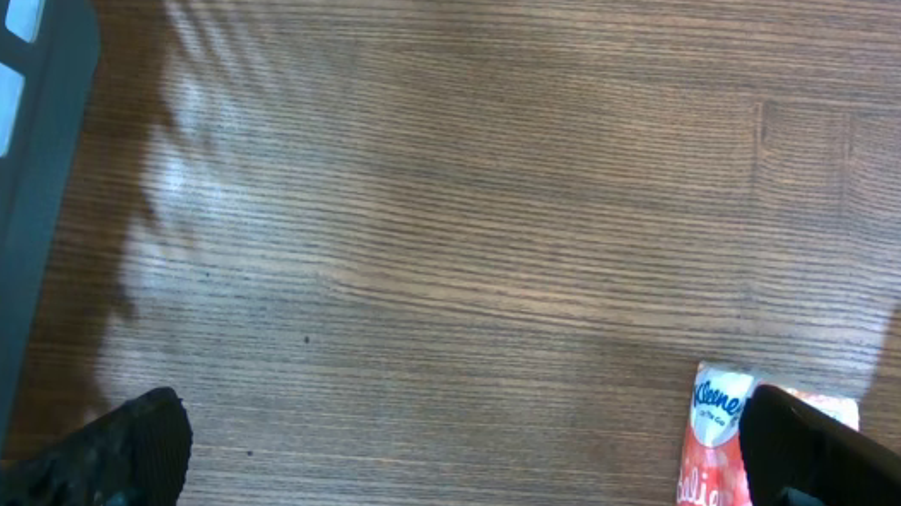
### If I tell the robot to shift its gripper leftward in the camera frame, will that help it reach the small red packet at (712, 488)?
no

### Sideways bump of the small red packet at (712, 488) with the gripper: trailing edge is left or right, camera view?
left

